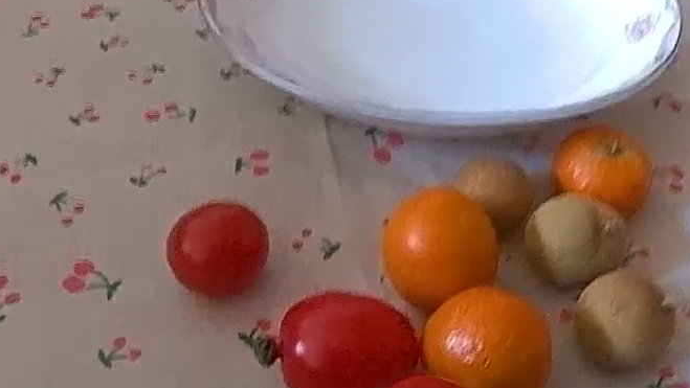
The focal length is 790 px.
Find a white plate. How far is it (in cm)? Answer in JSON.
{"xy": [404, 3], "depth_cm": 31.1}
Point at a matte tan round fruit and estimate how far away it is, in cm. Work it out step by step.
Position in the image: (626, 319)
Opposite edges: (597, 280), (650, 364)
Size in pixels = √((650 − 597)² + (364 − 280)²) = 99 px
Actual size ≈ 2.7 cm
Depth = focal length × actual size / size in pixels = 790 × 2.7 / 99 = 21.5 cm
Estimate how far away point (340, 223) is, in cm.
24.3
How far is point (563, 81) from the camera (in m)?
0.288
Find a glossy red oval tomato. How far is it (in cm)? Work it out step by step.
Position in the image: (347, 348)
Opposite edges: (279, 348), (419, 348)
Size in pixels = 419 − 279 = 140 px
Actual size ≈ 3.5 cm
Depth = focal length × actual size / size in pixels = 790 × 3.5 / 140 = 19.8 cm
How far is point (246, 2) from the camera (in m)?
0.285
